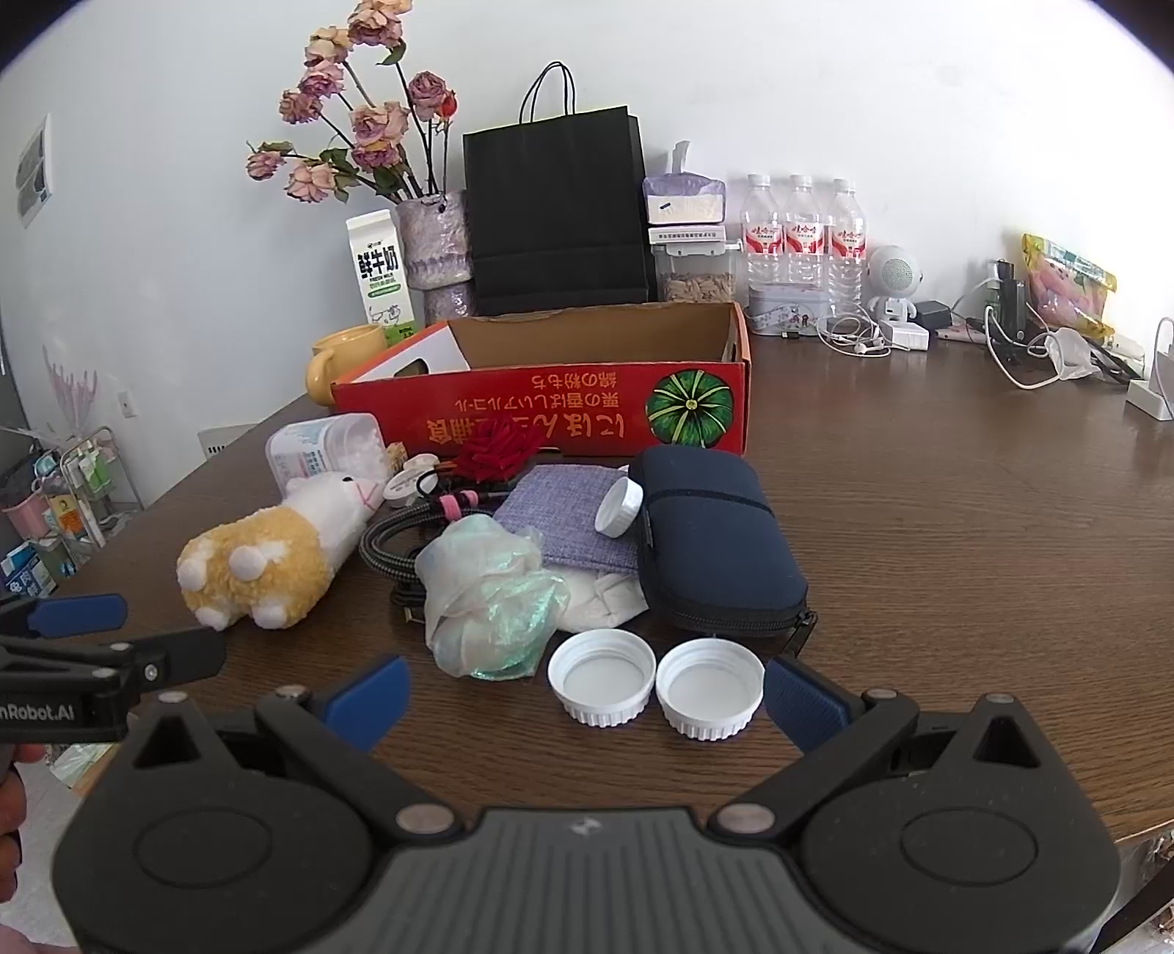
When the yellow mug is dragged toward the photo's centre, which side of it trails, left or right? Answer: left
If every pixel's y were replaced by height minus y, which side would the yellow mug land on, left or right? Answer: left
